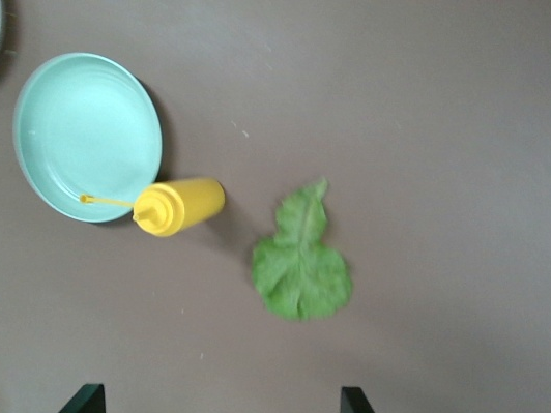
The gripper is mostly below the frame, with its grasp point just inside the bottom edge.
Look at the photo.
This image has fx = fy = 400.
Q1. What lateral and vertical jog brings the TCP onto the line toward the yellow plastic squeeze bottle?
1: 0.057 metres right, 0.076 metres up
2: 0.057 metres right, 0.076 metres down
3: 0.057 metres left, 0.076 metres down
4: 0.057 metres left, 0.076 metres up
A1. 4: 0.057 metres left, 0.076 metres up

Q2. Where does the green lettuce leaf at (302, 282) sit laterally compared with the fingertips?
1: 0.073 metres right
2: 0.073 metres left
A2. 1: 0.073 metres right

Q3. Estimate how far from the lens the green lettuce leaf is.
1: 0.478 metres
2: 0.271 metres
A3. 1: 0.478 metres

